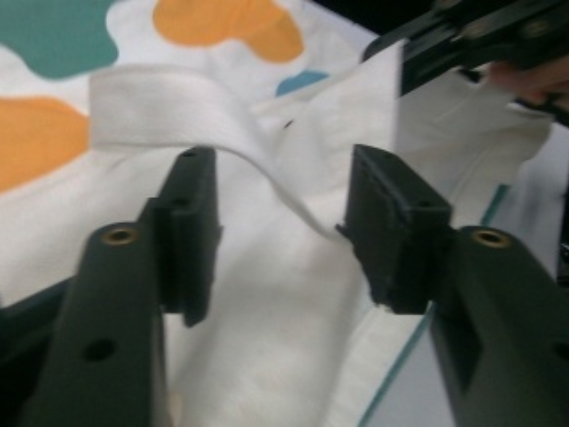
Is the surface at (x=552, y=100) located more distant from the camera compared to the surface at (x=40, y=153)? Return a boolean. true
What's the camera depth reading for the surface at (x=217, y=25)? 306 mm
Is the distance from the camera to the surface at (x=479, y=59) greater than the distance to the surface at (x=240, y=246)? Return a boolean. false
